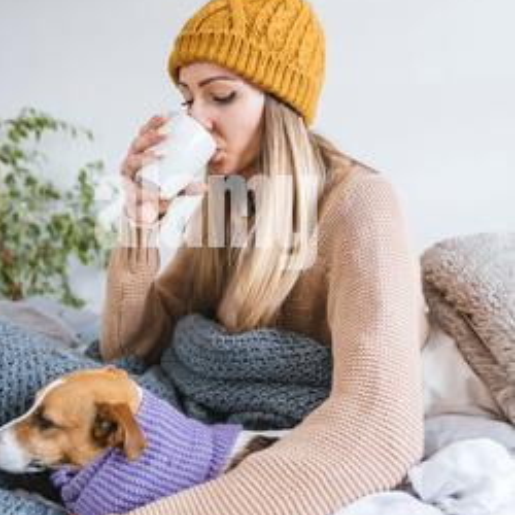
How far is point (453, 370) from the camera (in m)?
1.088
